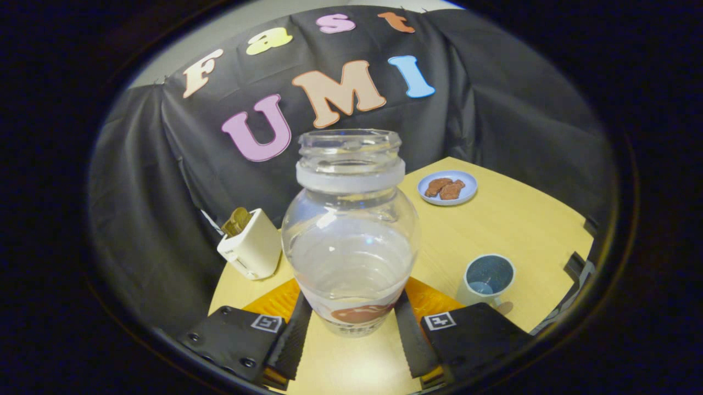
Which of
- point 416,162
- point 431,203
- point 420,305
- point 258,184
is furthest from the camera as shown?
point 416,162

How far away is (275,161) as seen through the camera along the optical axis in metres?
0.700

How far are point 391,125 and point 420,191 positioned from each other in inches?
15.88

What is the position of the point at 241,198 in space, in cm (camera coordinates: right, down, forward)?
(-54.1, -3.5, 72.8)

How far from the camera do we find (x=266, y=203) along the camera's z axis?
77.1 cm

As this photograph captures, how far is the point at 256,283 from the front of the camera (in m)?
0.422

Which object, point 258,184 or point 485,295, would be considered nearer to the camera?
point 485,295

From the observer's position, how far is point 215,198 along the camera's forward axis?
0.689m

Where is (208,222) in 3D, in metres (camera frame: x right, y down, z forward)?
(-0.727, 0.100, 0.666)

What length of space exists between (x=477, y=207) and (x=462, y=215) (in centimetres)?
6.2

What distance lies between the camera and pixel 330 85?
0.589 meters

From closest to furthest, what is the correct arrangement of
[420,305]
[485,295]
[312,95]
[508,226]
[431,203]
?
[420,305] → [485,295] → [508,226] → [431,203] → [312,95]

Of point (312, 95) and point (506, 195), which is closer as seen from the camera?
point (506, 195)

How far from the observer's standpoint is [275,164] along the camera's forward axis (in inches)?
27.82

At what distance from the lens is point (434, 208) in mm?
484

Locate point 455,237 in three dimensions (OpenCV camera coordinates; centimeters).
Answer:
(22.6, 8.6, 36.0)

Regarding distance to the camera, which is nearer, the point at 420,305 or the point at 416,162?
the point at 420,305

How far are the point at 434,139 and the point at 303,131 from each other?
0.614 meters

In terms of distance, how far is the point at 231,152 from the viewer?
24.80 inches

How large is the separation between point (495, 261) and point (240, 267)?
0.562 m

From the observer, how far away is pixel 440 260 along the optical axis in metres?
0.322

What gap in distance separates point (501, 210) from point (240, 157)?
3.195ft

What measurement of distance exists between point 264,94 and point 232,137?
258 millimetres
